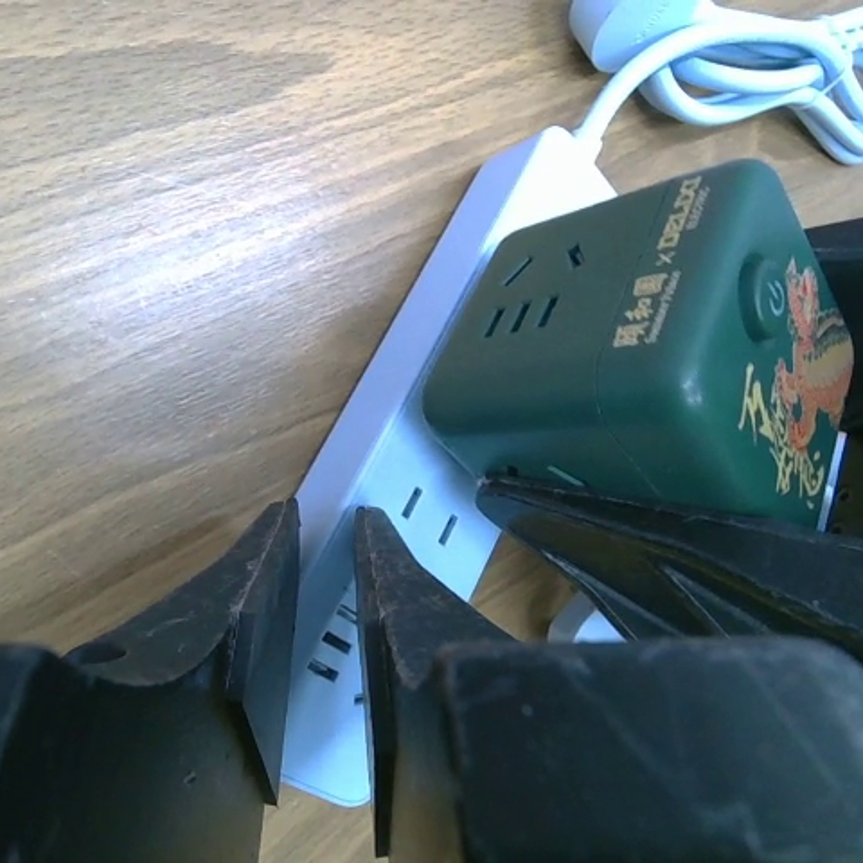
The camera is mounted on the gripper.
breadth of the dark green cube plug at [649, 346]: 2.9 inches
